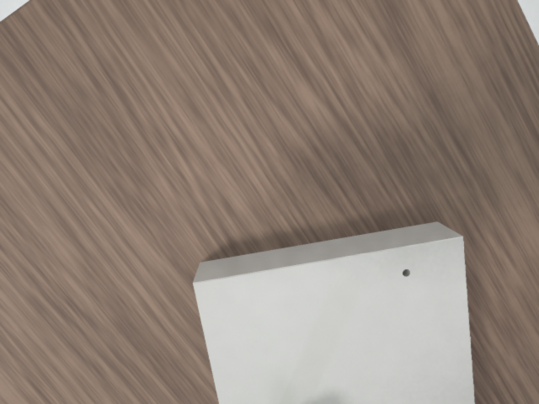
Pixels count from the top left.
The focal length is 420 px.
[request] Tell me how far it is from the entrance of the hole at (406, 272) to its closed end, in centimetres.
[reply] 0.5 centimetres.
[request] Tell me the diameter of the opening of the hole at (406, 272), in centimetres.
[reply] 0.4 centimetres.
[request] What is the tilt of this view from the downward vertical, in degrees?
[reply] 12 degrees.
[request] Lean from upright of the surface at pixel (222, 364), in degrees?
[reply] 90 degrees.
